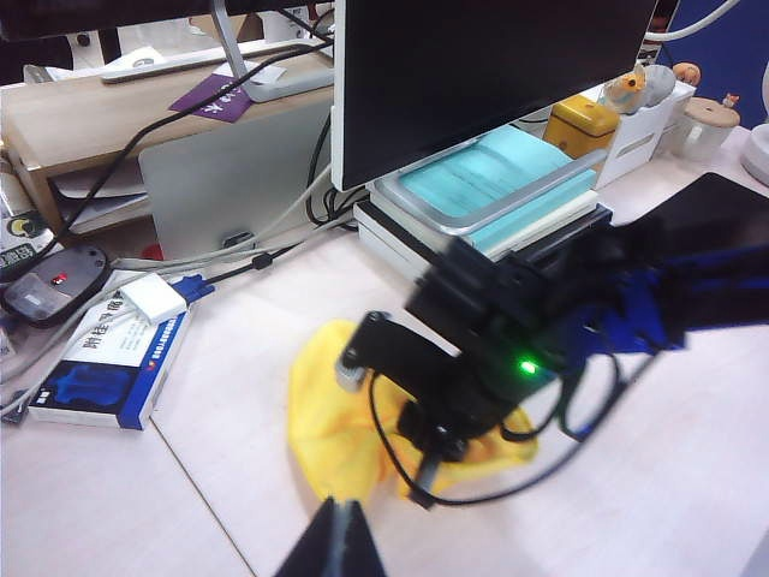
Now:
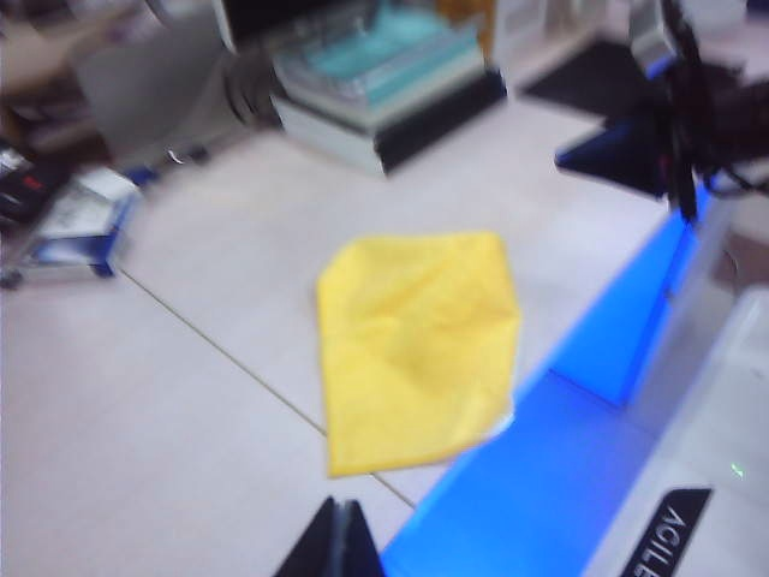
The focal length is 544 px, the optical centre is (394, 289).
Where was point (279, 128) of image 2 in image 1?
[353, 233]
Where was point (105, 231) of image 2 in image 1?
[141, 364]
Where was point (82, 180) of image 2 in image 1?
[125, 289]
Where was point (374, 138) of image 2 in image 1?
hidden
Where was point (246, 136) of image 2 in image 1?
[318, 242]
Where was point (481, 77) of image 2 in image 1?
[592, 219]
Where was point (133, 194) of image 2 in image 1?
[183, 314]
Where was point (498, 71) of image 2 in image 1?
[610, 213]
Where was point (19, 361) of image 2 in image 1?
[12, 550]
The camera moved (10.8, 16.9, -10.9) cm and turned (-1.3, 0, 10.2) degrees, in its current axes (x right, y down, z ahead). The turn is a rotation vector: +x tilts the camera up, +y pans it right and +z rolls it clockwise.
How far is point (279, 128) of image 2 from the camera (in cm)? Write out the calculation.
In image 1: (353, 233)
Lens distortion: small
Corrected for the turn = (353, 233) rotated by (1.3, 0, -10.2) degrees = (343, 229)
Parallax in y = 229 - 128 = 101 px
Pixels from centre = 229 - 289 = -60 px
Depth = (focal length * move down - pixels from centre * move ahead) / parallax = (544 * 16.9 - (-60) * (-10.9)) / 101 = (9193.6 - 654) / 101 = 8539.6 / 101 = 84.6 cm
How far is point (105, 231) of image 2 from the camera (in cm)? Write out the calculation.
In image 1: (141, 364)
Lens distortion: small
Corrected for the turn = (141, 364) rotated by (1.3, 0, -10.2) degrees = (158, 395)
Parallax in y = 395 - 231 = 164 px
Pixels from centre = 395 - 289 = 106 px
Depth = (focal length * move down - pixels from centre * move ahead) / parallax = (544 * 16.9 - 106 * (-10.9)) / 164 = (9193.6 - (-1155.4)) / 164 = 10349 / 164 = 63.1 cm
